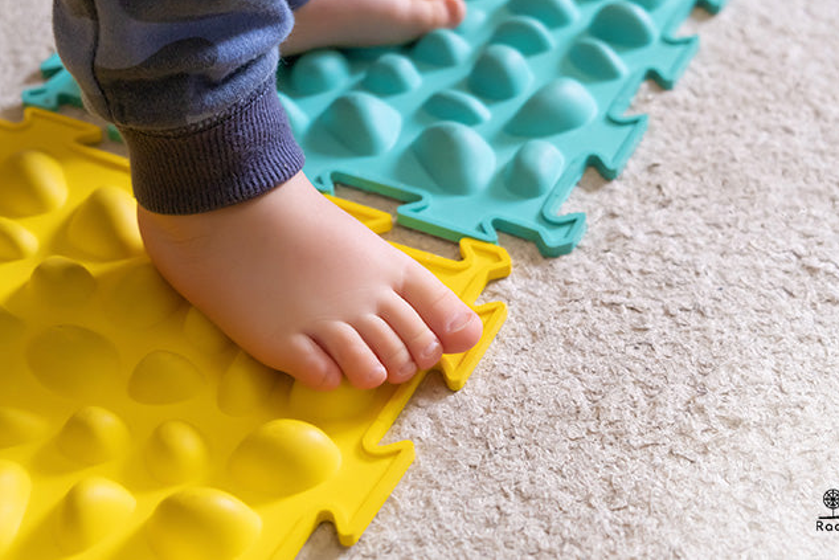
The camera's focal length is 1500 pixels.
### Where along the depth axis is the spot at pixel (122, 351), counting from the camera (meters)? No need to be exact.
It's about 0.57 m away.

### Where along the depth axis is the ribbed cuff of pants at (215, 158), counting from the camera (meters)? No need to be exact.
It's about 0.55 m away.

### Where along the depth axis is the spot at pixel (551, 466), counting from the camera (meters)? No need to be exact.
It's about 0.53 m away.

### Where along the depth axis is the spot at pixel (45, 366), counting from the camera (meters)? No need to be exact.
It's about 0.55 m away.

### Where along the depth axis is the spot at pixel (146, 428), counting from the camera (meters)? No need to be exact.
It's about 0.54 m away.

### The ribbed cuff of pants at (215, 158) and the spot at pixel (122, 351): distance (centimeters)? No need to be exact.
I'd say 8 cm.

